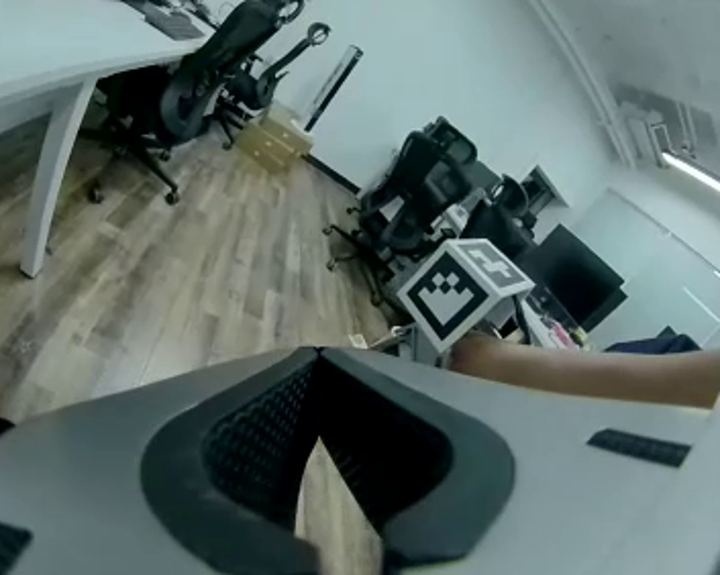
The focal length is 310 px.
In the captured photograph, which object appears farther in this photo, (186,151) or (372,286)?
(372,286)

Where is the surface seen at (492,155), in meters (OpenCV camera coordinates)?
(1.605, -1.463, 3.282)

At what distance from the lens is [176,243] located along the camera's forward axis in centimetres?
121.1

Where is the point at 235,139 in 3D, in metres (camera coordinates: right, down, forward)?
(-0.996, -1.148, 2.121)

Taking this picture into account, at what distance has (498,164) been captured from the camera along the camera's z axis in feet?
11.085

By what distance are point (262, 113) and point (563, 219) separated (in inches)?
172.58

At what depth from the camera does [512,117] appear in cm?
297.2

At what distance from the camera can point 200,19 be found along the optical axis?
1124 millimetres

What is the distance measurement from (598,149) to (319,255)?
166.58 inches

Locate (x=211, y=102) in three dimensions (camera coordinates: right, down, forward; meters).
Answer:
(-0.626, -0.750, 1.031)

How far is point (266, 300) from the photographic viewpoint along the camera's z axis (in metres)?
1.433

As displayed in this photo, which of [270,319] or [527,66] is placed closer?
[270,319]

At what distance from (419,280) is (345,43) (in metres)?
2.879

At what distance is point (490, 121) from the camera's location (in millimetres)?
2967

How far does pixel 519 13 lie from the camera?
2.147m

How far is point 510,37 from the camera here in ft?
7.628

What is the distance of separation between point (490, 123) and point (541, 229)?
2134 millimetres

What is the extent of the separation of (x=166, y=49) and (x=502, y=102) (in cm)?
338.4

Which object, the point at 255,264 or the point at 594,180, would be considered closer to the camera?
the point at 255,264

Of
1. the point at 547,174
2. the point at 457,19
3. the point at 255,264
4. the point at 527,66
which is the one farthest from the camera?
the point at 547,174

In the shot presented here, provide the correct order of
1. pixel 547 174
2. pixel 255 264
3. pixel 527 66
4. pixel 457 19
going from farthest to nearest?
1. pixel 547 174
2. pixel 527 66
3. pixel 457 19
4. pixel 255 264

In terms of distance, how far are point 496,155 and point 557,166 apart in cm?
106.5

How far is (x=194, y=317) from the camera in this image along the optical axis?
109.7 cm
